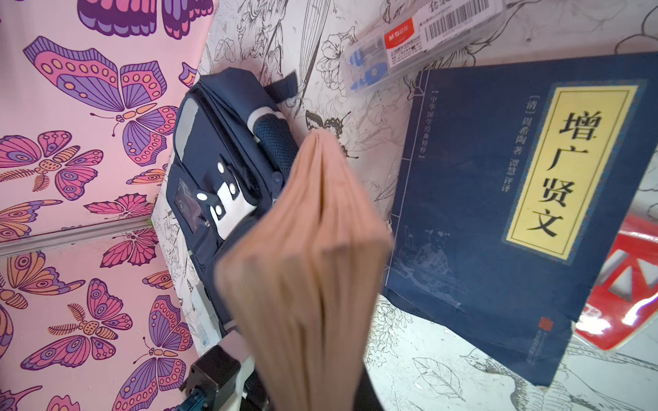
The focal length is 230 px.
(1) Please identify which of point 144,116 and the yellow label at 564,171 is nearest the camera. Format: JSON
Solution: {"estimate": "yellow label at 564,171"}
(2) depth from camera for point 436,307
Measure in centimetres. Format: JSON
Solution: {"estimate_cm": 20}
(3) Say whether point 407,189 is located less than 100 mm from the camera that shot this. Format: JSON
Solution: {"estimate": false}
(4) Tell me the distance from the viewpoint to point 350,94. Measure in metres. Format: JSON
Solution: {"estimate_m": 0.24}
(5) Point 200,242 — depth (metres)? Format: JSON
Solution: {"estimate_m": 0.41}
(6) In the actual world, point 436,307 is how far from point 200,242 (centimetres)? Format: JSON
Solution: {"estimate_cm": 38}
